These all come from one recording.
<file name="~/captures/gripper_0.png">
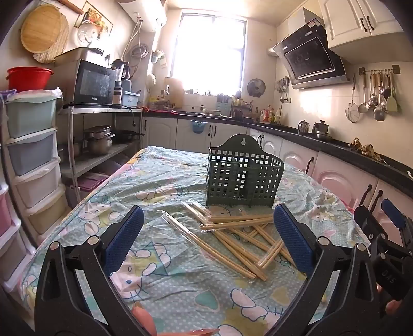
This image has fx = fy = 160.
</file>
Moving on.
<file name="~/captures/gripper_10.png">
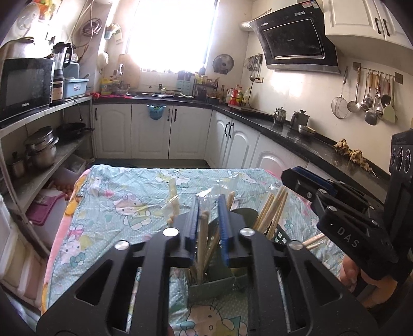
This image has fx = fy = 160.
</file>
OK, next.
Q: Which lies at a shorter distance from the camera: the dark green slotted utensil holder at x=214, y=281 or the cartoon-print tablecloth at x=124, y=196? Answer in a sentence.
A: The dark green slotted utensil holder is closest.
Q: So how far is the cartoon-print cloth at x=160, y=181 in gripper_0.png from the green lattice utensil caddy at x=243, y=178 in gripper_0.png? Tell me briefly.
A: About 224 millimeters apart.
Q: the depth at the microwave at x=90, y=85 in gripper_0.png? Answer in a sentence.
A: The camera is 676 millimeters from the microwave at x=90, y=85 in gripper_0.png.
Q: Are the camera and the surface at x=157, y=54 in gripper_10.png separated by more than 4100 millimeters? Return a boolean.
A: False
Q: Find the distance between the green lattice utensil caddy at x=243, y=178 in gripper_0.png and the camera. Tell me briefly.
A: Around 354 millimeters.
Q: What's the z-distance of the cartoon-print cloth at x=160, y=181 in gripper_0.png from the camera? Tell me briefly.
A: 429 millimeters.
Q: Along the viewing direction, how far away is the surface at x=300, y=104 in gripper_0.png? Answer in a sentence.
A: Its depth is about 1569 millimeters.
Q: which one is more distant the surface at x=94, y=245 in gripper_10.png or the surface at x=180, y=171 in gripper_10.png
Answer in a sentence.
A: My answer is the surface at x=180, y=171 in gripper_10.png.
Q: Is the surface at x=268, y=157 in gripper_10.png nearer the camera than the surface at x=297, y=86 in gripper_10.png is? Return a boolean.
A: True
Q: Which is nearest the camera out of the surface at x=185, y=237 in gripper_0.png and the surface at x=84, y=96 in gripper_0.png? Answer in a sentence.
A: The surface at x=185, y=237 in gripper_0.png is closest.
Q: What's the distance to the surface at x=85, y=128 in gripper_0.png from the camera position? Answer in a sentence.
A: It's 1134 millimeters away.
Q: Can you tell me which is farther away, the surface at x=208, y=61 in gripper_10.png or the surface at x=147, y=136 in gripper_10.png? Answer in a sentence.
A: The surface at x=208, y=61 in gripper_10.png is the more distant one.
